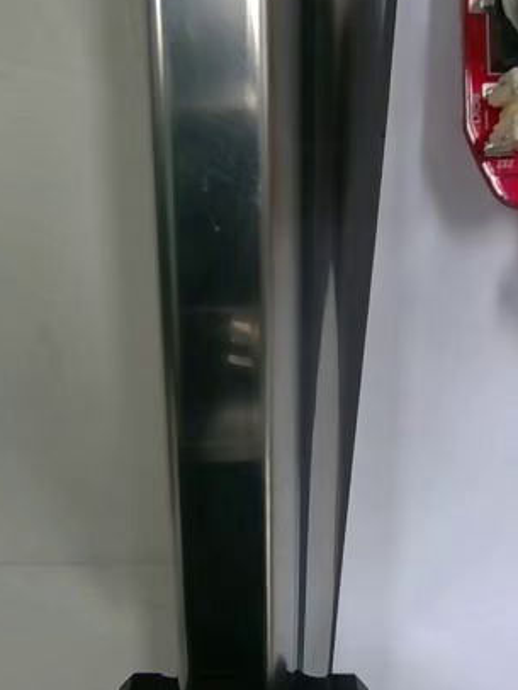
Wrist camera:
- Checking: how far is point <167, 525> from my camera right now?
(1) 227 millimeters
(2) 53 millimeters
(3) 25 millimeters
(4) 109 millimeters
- (4)
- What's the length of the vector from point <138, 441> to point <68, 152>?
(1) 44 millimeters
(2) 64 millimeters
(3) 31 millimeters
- (1)
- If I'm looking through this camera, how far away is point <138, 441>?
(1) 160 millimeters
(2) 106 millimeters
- (2)
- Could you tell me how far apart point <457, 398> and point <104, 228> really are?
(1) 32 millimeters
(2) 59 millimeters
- (2)
